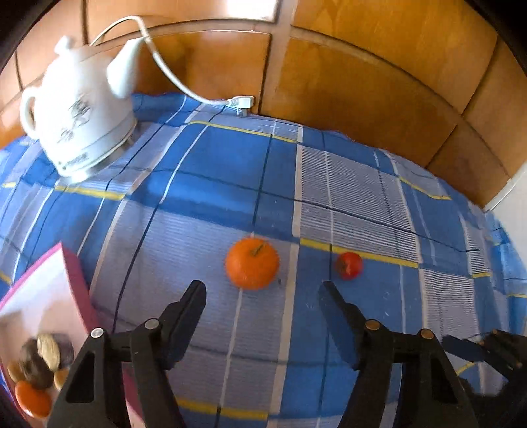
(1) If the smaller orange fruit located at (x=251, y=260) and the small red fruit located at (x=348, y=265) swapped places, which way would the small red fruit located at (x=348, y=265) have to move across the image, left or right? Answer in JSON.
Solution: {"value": "left"}
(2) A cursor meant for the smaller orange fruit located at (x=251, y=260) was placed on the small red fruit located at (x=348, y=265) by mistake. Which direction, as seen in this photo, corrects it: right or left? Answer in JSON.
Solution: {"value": "left"}
